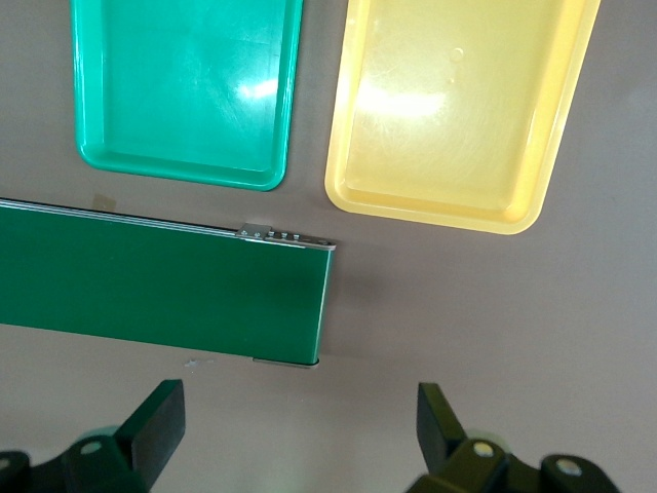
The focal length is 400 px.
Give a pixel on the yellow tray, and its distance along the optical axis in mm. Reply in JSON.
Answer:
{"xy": [463, 102], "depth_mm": 472}

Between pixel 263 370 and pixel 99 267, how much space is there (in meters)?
0.258

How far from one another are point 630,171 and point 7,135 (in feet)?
2.561

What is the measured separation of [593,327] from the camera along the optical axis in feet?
1.791

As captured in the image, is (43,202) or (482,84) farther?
(43,202)

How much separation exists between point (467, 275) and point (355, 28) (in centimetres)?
33.2

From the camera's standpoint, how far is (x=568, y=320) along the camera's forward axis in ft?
1.786

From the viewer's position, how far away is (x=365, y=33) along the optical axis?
45.3 cm

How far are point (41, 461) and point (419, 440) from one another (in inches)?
29.12

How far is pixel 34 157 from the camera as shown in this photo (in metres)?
0.502

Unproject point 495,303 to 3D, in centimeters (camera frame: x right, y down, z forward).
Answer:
(22.4, 7.5, 54.0)

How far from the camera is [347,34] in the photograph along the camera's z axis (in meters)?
0.432

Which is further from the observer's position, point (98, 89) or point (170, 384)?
point (98, 89)

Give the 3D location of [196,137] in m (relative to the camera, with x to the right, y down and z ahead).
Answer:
(-0.167, -0.137, 0.490)

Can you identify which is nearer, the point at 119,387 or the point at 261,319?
the point at 261,319

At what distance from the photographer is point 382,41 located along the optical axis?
45.6 centimetres

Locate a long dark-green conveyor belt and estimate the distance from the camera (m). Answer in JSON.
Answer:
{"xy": [154, 278], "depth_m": 0.467}

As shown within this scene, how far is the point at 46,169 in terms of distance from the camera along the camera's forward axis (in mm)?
506

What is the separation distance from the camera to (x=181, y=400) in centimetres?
14.8
